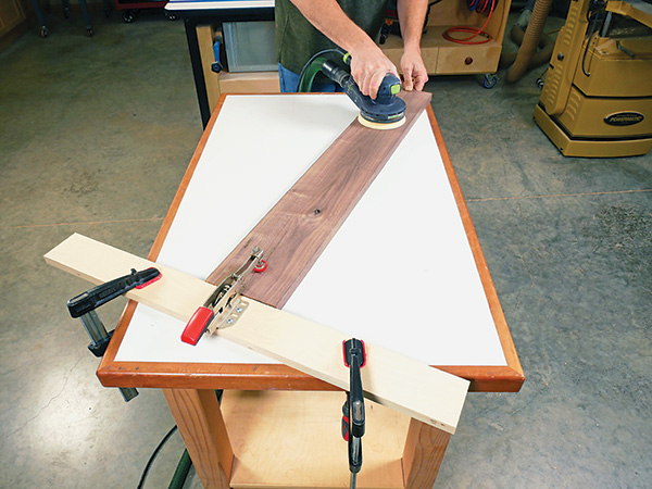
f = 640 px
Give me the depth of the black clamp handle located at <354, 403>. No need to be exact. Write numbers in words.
Nine hundred twenty-five millimetres

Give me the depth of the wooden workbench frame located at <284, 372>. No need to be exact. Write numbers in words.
One thousand forty-five millimetres

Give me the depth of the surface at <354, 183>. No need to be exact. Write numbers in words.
One thousand four hundred thirty-seven millimetres

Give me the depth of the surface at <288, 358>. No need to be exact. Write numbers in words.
One thousand twenty-nine millimetres

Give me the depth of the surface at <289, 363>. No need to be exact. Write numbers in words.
One thousand thirty-seven millimetres

